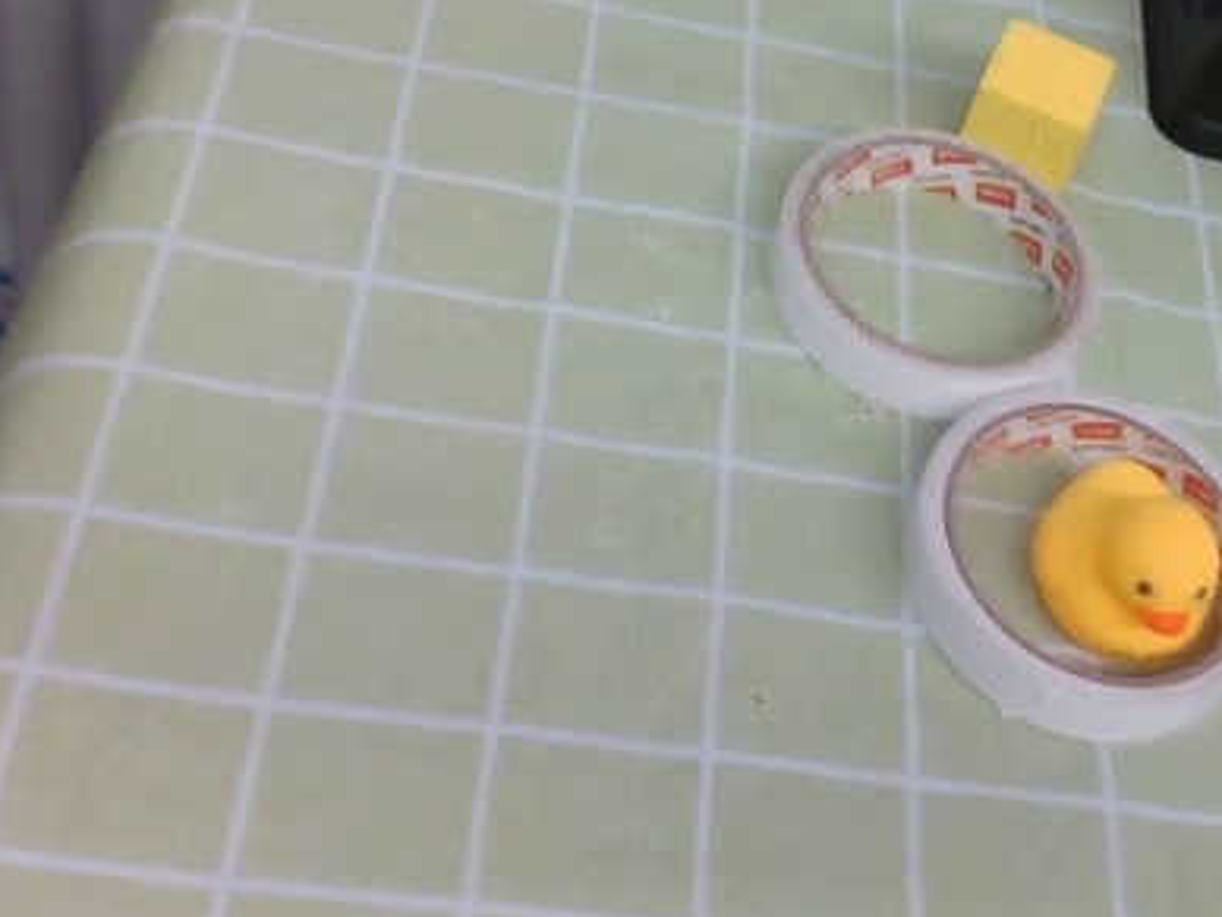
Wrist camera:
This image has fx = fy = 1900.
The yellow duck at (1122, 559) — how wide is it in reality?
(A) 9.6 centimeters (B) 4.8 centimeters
(B)
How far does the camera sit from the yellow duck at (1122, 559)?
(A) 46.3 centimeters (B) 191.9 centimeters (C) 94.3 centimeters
(A)
